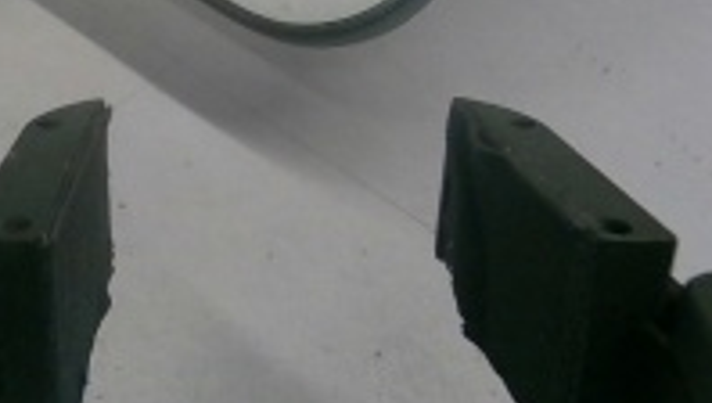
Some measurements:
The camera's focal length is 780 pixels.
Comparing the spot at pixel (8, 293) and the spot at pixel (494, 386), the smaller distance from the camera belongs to the spot at pixel (8, 293).
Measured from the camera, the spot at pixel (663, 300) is 0.08m away.
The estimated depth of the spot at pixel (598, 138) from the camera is 0.19m.
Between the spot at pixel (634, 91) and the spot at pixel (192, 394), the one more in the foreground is the spot at pixel (192, 394).
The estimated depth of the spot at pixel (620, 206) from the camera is 0.08m.
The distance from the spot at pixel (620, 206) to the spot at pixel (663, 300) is 0.01m.
